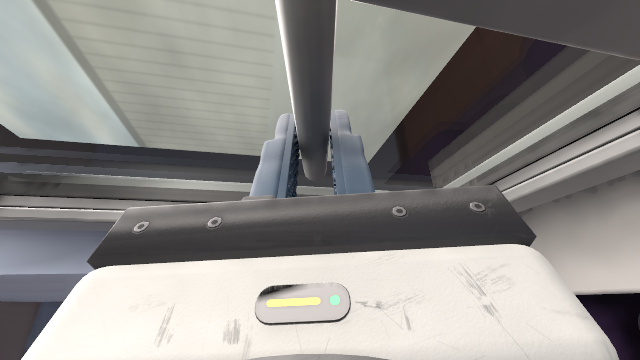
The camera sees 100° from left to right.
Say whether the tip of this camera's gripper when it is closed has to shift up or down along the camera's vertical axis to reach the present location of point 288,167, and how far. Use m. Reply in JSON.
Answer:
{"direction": "down", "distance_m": 0.026}

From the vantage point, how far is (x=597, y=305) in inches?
21.68

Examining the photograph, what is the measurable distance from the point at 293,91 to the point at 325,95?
0.48 inches

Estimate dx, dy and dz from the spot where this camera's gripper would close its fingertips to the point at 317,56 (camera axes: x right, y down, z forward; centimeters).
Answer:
(0.3, -0.7, -7.7)

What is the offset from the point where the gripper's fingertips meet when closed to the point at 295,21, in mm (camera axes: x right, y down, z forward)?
(-3, -12, -88)

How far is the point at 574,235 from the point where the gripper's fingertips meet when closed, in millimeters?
451

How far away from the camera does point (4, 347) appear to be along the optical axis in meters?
1.353

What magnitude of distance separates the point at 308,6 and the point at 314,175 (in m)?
0.107

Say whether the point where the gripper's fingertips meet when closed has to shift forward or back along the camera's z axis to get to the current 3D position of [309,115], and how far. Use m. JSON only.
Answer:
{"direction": "back", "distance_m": 0.052}

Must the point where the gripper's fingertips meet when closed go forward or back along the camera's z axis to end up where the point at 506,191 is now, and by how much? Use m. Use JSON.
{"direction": "forward", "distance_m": 0.228}

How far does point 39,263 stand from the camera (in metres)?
0.446

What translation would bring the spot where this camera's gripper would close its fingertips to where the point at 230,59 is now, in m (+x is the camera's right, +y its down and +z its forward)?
(-0.723, -0.947, 2.016)

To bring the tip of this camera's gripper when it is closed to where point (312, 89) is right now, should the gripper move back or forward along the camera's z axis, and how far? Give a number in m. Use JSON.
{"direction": "back", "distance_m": 0.065}

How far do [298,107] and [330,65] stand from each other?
0.073 feet

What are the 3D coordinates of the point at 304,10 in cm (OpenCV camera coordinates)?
(-0.4, -4.4, 7.0)

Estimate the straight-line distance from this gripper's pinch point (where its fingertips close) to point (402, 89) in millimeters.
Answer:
2653

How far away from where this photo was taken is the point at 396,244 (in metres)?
0.064

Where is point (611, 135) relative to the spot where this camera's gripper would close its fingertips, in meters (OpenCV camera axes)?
(0.302, -0.014, 0.113)

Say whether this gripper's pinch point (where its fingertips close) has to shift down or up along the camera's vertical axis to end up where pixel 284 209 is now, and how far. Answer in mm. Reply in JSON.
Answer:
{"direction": "down", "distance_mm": 40}

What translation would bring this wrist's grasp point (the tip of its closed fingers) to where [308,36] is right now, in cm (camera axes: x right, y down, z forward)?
(0.0, -0.9, -8.4)
